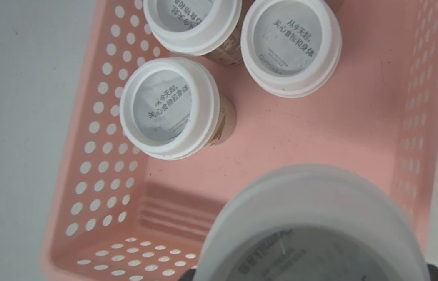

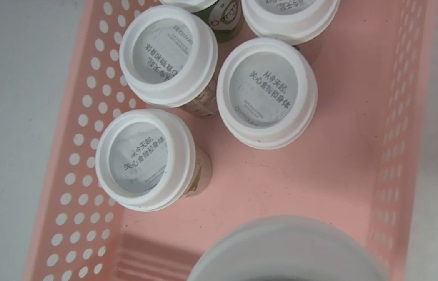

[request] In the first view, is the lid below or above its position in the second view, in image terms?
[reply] Above
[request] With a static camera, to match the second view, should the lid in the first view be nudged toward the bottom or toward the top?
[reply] Toward the bottom
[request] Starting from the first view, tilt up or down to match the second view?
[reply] Up
